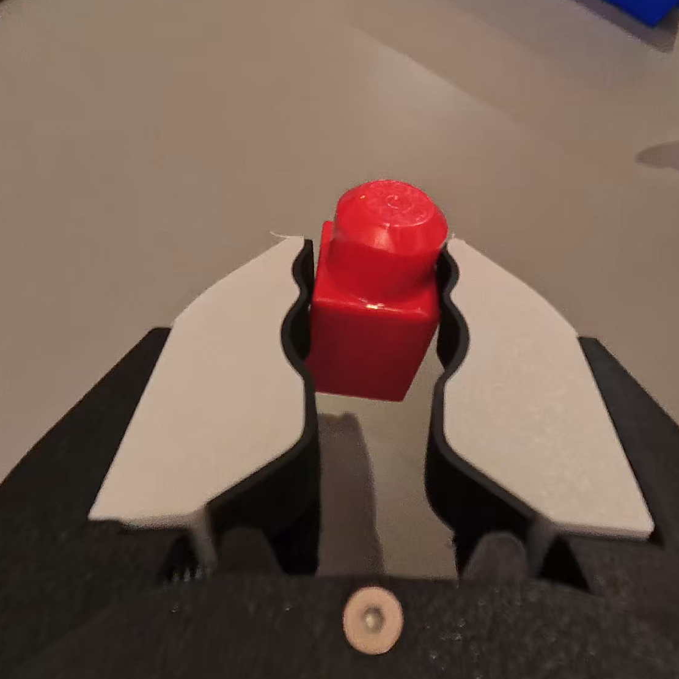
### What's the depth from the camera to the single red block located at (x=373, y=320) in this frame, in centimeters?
Depth: 11.7 centimeters.

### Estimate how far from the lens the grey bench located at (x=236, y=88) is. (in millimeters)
269 millimeters or so.

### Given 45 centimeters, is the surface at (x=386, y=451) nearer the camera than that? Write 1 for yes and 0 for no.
1

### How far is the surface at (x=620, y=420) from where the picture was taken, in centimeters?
Close to 7.5 centimeters.

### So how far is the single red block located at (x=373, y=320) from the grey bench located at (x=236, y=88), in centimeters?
About 21.6 centimeters.

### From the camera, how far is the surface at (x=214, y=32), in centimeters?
Maybe 28.0 centimeters.

